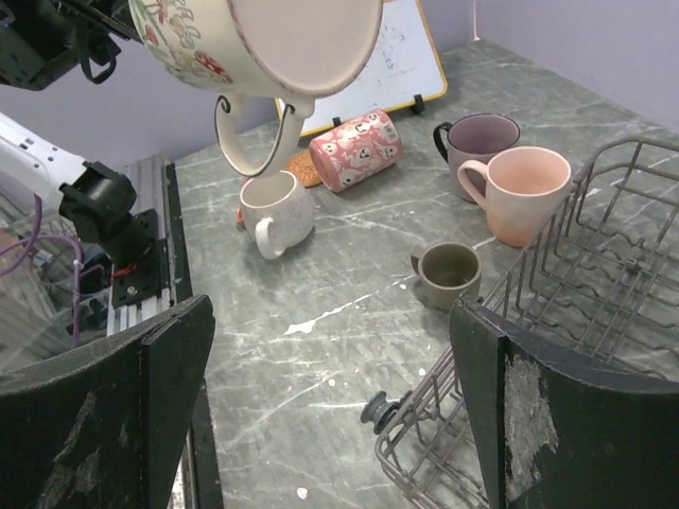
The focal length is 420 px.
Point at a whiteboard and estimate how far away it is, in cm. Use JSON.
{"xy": [404, 69], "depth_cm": 73.7}
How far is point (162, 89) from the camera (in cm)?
77.4
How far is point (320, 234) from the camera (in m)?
0.595
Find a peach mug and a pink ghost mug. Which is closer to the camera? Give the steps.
Peach mug: at (528, 179), depth ~ 49.5 cm
Pink ghost mug: at (364, 145), depth ~ 59.5 cm
Comparison: 49.5 < 59.5
Closer: peach mug
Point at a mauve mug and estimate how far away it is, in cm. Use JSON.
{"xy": [477, 137], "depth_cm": 57.1}
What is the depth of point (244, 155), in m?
0.279
